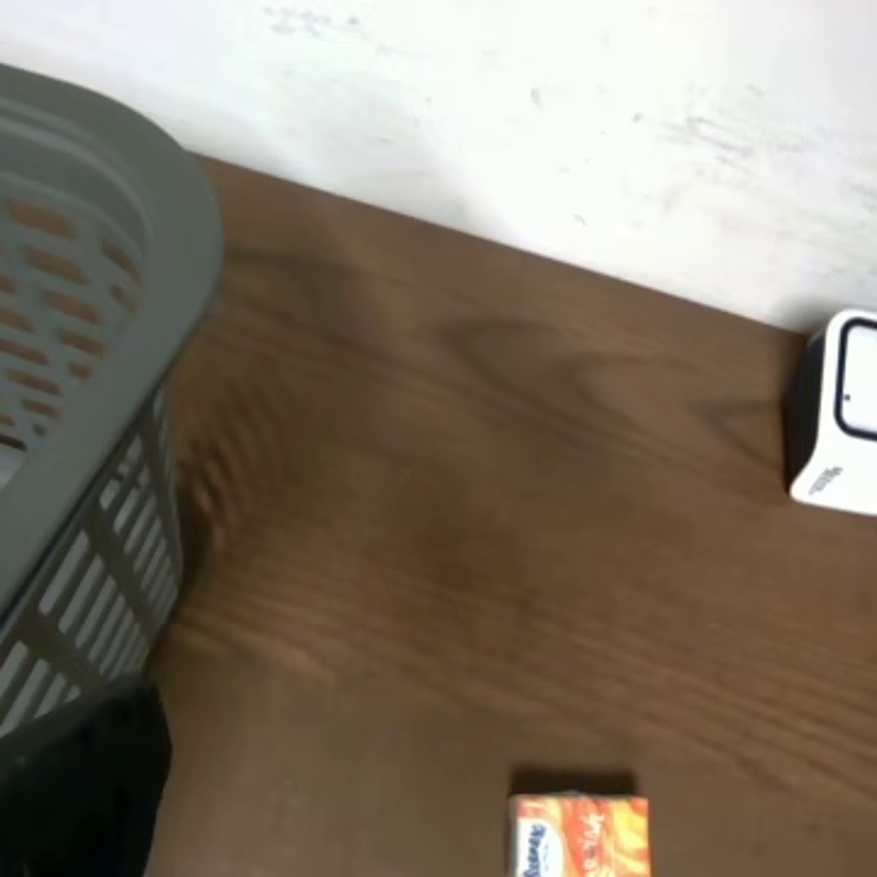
Operator: The gripper tips — how far from the orange box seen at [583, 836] in mm? Digits only.
Robot: 354
Operator: quick check: the grey plastic basket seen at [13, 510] left or right of the tool tip
Robot: left
Operator: What's the approach distance from the fingertips to the grey plastic basket in mm? Digits only.
Robot: 111
